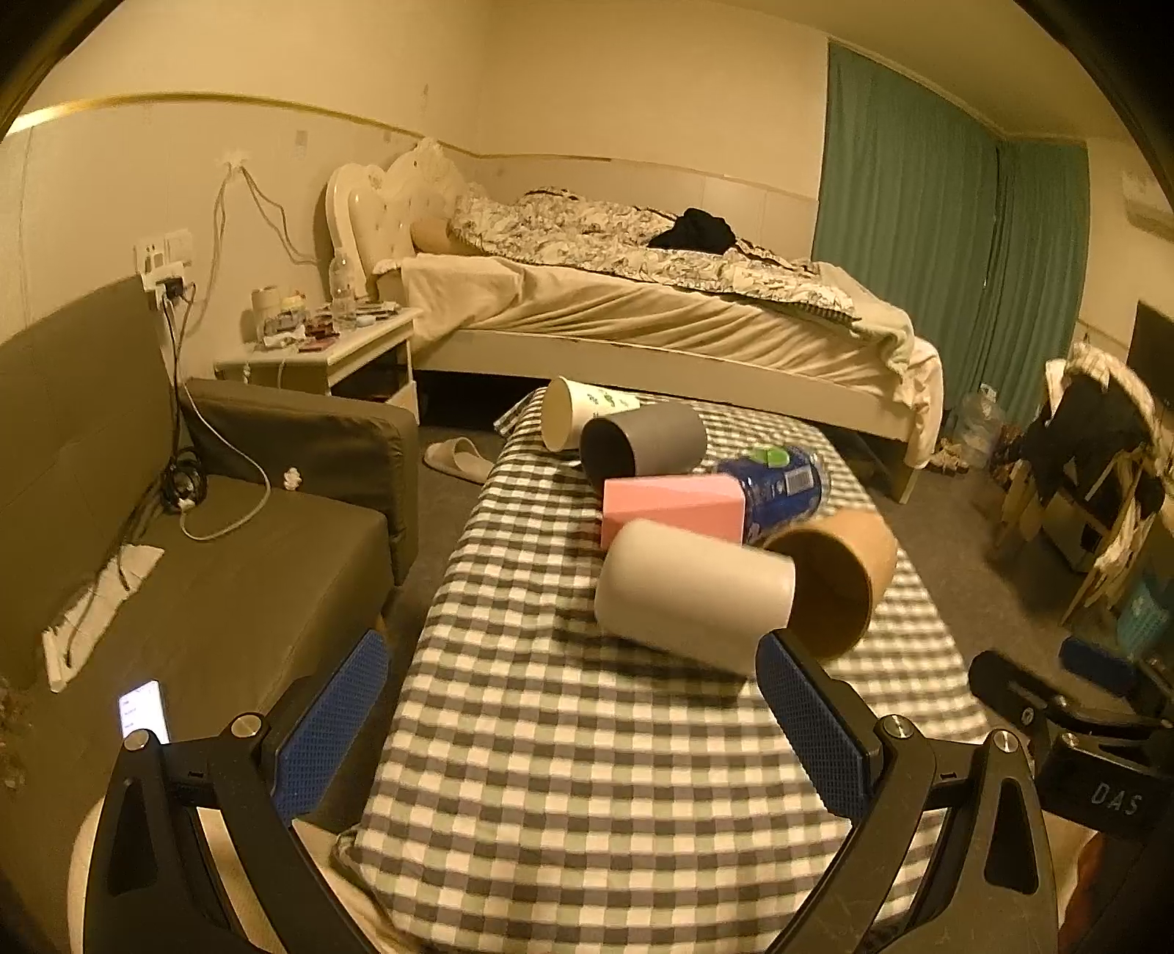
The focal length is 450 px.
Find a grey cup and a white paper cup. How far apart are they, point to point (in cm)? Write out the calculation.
Grey cup: pixel (654, 439), depth ≈ 35.3 cm
White paper cup: pixel (569, 405), depth ≈ 38.8 cm
Offset across the image ≈ 7.6 cm
Depth offset = 38.8 - 35.3 = 3.5 cm
Total distance = sqrt(offset across the image^2 + depth offset^2) = sqrt(7.6^2 + 3.5^2) = 8.4 cm
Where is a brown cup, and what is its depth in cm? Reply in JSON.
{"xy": [853, 548], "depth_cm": 21.0}
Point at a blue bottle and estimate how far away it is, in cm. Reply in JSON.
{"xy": [780, 481], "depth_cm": 31.2}
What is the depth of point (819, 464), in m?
0.34
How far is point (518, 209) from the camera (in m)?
1.49
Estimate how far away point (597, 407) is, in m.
0.40
